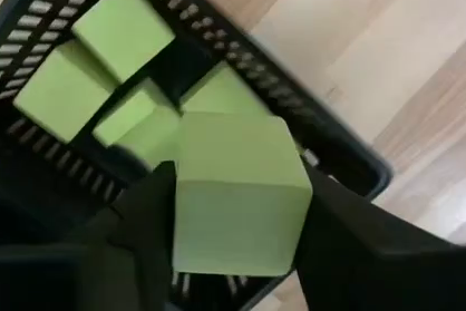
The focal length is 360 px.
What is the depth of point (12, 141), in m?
0.162
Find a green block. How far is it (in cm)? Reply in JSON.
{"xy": [244, 187], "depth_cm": 7.6}
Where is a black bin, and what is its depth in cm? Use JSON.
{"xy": [56, 181], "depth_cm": 16.3}
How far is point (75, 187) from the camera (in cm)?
16.9
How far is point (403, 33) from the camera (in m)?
0.185
